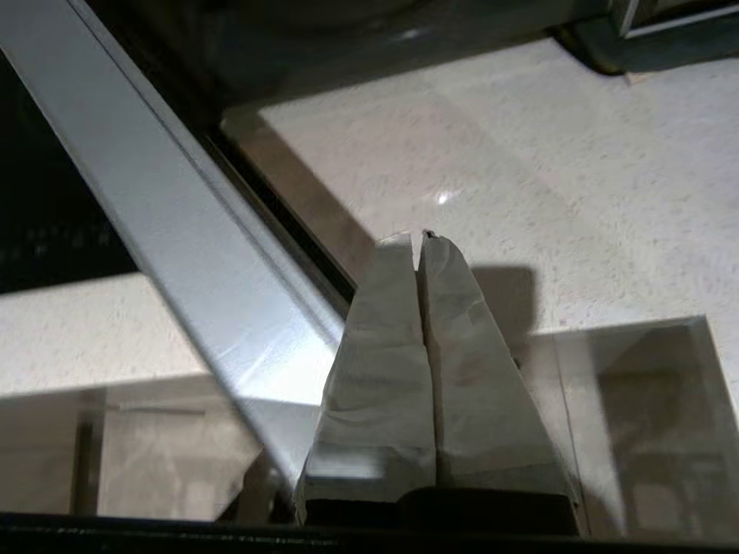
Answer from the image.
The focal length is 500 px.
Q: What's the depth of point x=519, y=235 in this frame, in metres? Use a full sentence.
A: Seen from the camera, point x=519, y=235 lies at a depth of 0.398 metres.
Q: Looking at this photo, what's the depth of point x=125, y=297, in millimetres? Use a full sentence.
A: Seen from the camera, point x=125, y=297 lies at a depth of 466 millimetres.
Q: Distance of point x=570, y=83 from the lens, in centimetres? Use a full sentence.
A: Point x=570, y=83 lies at roughly 42.4 centimetres from the camera.
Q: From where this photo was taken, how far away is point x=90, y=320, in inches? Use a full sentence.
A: From the viewpoint of this photo, point x=90, y=320 is 18.4 inches away.
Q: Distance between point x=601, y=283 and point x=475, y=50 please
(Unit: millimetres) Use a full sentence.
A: Measured in 3D, the distance from point x=601, y=283 to point x=475, y=50 is 237 millimetres.
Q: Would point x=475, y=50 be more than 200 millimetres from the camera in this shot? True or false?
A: true
